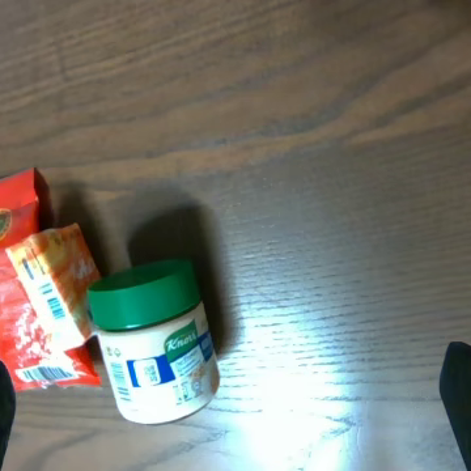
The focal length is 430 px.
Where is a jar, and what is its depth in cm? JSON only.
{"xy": [145, 301], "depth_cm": 23.1}
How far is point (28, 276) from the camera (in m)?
0.264
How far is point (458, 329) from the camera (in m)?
0.246
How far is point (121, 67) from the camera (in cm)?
27.1
